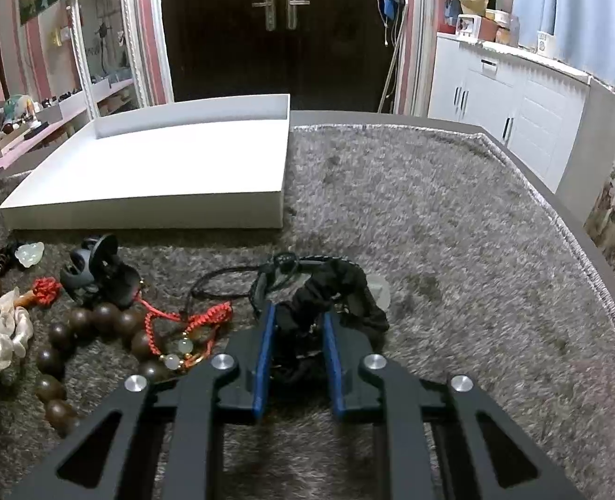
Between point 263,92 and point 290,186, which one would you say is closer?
point 290,186

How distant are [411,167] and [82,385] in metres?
0.338

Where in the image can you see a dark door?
[278,14]

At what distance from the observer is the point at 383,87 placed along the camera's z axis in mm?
1594

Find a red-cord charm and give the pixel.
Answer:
(198, 323)

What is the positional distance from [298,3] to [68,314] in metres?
1.803

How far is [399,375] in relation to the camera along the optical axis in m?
0.070

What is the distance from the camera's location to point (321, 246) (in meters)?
0.199

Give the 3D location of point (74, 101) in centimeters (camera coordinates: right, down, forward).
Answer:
(-129.9, -81.0, 104.6)

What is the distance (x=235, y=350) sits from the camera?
84 mm

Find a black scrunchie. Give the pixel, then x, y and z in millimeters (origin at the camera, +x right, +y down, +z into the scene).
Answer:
(338,290), at (14, 18, 127)

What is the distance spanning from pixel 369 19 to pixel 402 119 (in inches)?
57.20

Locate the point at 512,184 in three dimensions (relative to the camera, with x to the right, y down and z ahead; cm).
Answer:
(24.4, -7.3, 27.1)

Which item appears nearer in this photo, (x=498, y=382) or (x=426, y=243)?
(x=498, y=382)

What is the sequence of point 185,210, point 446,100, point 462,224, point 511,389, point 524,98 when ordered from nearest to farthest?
point 511,389, point 185,210, point 462,224, point 524,98, point 446,100

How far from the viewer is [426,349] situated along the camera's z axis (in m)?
0.143

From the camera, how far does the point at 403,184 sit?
0.258m

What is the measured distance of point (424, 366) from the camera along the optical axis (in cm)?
13.6

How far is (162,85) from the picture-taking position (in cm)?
138.7

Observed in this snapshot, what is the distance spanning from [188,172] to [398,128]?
27.9 cm
